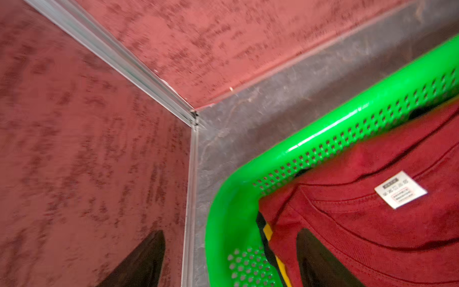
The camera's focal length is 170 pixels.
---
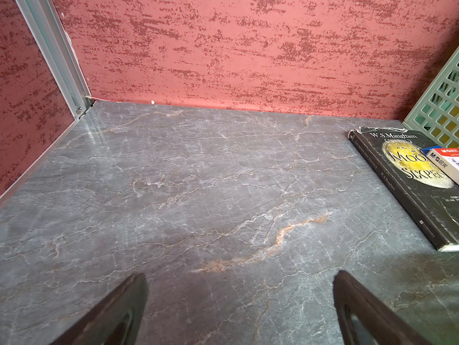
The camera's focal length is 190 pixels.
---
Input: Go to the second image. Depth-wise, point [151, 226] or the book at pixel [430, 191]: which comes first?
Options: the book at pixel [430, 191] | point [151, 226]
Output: point [151, 226]
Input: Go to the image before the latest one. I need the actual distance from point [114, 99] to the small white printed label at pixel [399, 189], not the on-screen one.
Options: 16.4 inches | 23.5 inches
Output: 16.4 inches
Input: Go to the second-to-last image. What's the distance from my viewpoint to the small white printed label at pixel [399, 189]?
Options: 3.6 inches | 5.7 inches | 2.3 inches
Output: 5.7 inches
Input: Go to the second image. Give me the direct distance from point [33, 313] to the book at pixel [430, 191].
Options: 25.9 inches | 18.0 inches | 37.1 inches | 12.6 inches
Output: 18.0 inches
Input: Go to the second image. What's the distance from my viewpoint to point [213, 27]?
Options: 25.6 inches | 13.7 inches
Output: 13.7 inches
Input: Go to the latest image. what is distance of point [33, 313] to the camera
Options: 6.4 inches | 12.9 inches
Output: 6.4 inches
